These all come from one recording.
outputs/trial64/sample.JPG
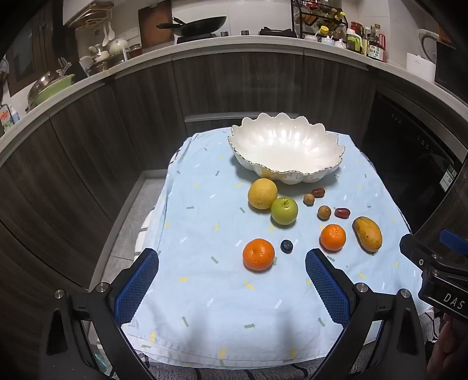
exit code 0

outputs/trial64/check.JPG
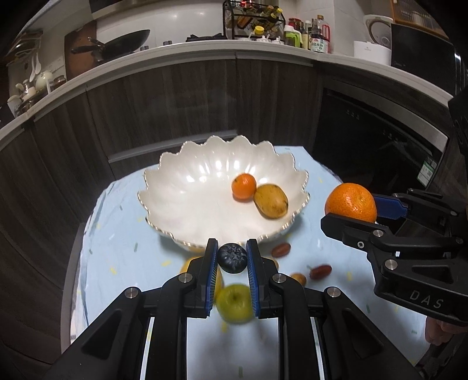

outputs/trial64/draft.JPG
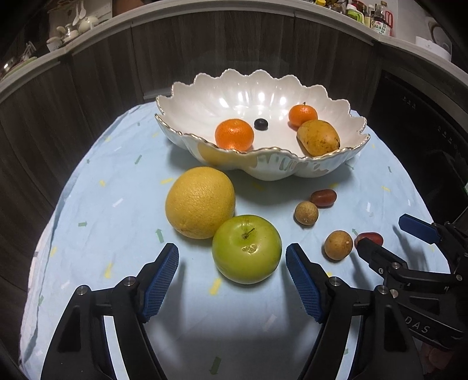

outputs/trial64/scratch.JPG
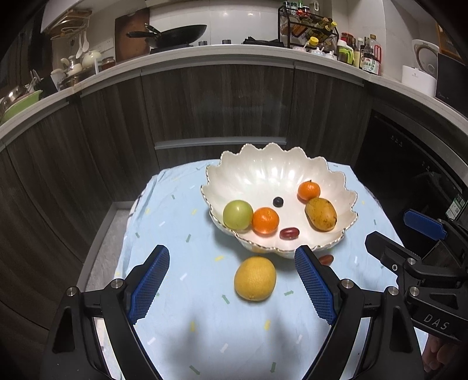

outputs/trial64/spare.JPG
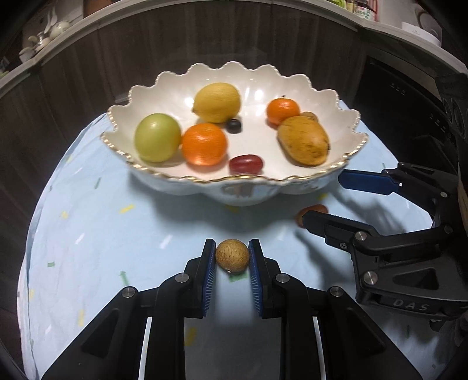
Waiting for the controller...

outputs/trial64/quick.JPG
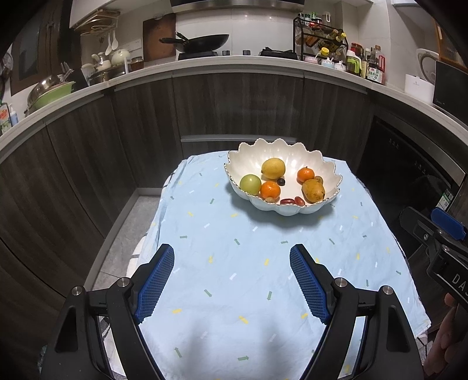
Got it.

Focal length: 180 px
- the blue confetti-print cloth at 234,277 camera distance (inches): 11
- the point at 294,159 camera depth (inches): 19
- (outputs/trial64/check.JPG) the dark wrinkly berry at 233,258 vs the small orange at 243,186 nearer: dark wrinkly berry
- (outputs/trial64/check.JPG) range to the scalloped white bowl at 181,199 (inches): 13
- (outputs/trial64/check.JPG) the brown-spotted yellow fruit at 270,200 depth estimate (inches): 11
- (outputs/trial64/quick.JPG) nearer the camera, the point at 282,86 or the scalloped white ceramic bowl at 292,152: scalloped white ceramic bowl at 292,152
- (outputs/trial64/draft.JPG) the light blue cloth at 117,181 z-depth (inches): 7
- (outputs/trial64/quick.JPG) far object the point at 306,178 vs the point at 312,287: point at 306,178
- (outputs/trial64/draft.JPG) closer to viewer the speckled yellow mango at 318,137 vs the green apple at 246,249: green apple
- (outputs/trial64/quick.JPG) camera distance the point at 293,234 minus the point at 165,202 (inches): -2
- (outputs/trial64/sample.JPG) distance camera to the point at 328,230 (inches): 10
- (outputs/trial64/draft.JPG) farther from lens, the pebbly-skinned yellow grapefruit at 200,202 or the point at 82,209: point at 82,209
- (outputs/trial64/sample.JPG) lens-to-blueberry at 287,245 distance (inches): 11
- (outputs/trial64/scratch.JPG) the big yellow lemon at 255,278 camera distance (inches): 8
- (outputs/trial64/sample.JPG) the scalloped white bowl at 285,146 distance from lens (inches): 19
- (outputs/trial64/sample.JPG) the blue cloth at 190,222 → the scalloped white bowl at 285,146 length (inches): 13
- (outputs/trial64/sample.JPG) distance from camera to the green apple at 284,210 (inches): 11
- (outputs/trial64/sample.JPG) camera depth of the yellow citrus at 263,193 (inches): 12
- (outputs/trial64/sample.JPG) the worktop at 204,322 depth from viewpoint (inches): 8
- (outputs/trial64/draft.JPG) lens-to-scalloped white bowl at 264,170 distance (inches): 6
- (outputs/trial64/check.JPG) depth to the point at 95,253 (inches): 9
